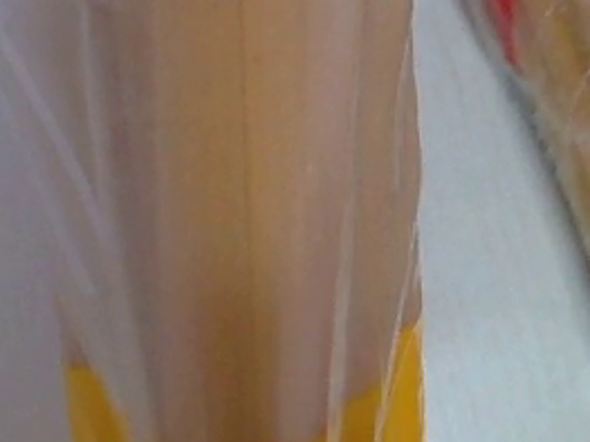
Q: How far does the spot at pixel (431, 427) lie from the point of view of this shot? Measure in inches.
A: 6.3 in
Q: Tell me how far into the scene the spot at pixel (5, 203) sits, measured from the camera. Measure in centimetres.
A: 14.4 cm
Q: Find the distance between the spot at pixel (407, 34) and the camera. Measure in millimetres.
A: 173 mm
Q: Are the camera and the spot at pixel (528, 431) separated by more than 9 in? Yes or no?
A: No
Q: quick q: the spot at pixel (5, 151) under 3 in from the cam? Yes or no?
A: No
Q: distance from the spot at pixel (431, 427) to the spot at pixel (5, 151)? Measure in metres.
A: 0.089 m
